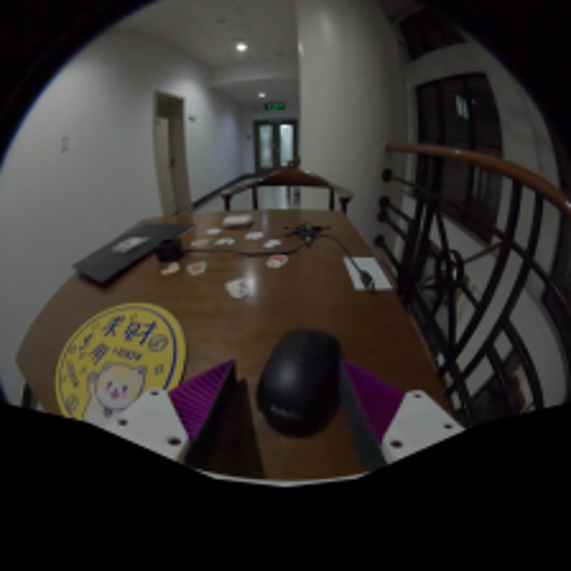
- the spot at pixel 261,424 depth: 0.5 feet
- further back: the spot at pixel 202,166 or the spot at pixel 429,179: the spot at pixel 202,166
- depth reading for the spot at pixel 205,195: 13.9 feet
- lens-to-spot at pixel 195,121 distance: 10.0 feet
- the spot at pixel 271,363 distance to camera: 0.6 feet
